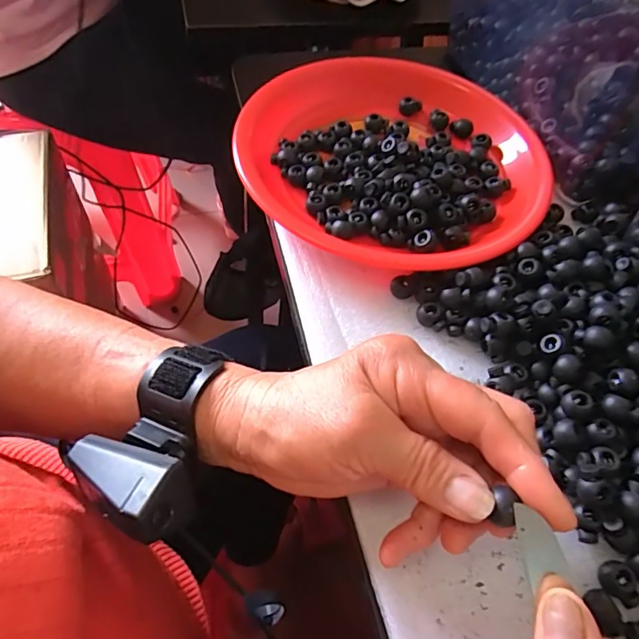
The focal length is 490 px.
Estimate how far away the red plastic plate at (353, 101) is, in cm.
37.6
